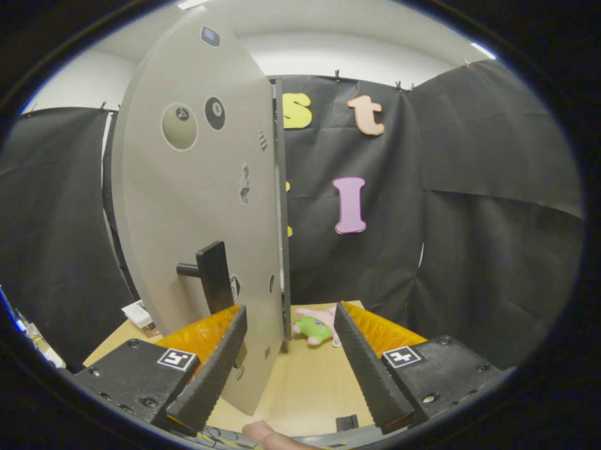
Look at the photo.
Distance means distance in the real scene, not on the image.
Question: How far is the spot at (114, 271) away from the spot at (355, 145)?
Answer: 150.6 cm.

Question: distance from camera to the spot at (342, 253)?
Answer: 98.6 cm.

Question: From where this photo was taken, how far away is the spot at (355, 145)?
Answer: 89.9 cm.

